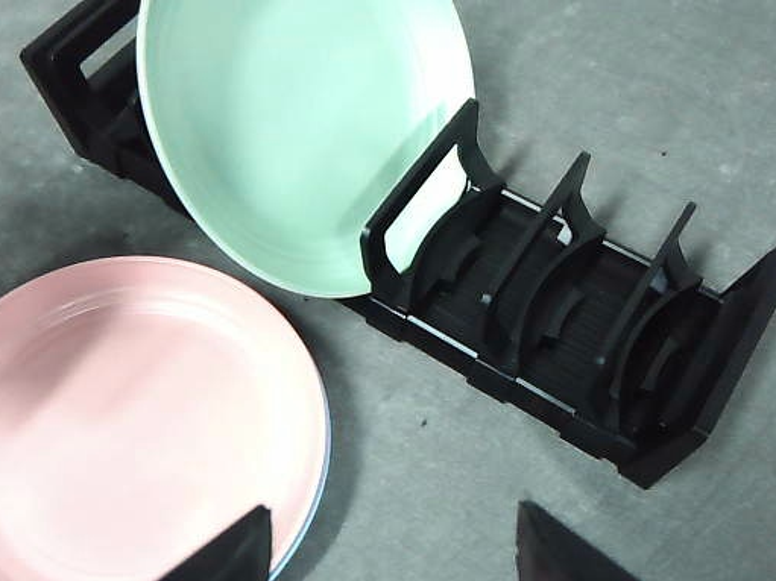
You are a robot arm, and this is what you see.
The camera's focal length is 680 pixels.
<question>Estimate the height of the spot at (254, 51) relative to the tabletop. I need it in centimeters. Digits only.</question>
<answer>10.3</answer>
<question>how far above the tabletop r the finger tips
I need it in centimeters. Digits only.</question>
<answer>22.1</answer>
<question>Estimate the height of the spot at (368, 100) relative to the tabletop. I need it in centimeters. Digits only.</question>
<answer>5.7</answer>
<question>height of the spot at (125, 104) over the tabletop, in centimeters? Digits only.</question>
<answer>3.4</answer>
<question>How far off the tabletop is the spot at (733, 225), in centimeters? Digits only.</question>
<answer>0.0</answer>
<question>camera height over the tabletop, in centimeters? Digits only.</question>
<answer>34.6</answer>
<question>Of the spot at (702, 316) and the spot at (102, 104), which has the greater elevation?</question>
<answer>spot at (102, 104)</answer>
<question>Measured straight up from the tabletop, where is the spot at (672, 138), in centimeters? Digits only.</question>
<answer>0.0</answer>
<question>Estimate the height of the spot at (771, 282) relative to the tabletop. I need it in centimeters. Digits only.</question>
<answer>7.6</answer>
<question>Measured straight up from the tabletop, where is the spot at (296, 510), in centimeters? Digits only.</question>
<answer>1.8</answer>
